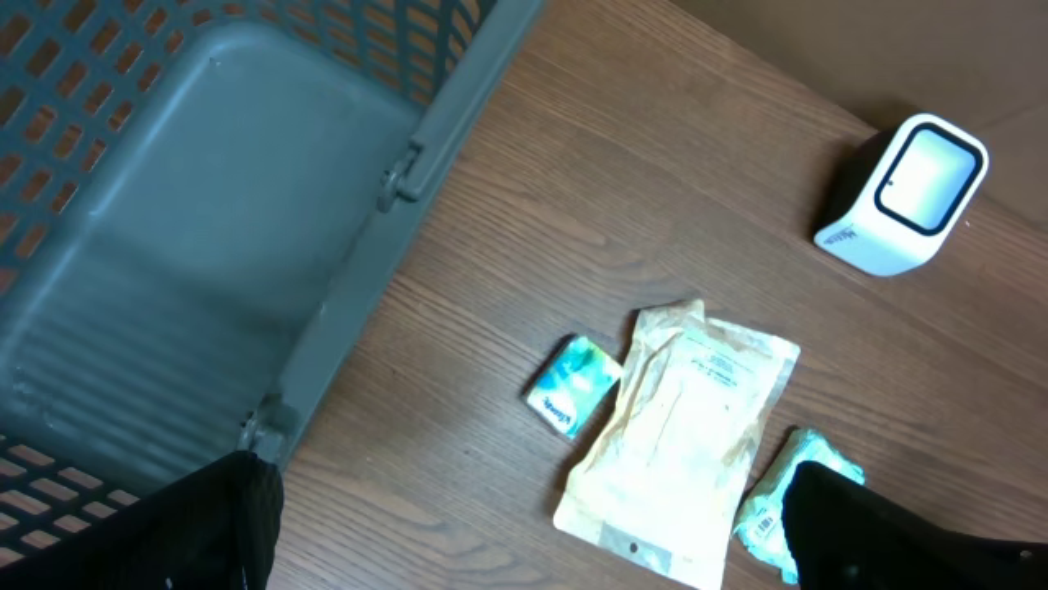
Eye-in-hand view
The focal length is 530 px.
The longest side of the small teal packet @ (x=580, y=376) is approximately 7 cm.
The beige pouch is at a depth of 44 cm.
A grasp on the small teal packet @ (x=580, y=376) requires a jaw opening of about 5 cm.
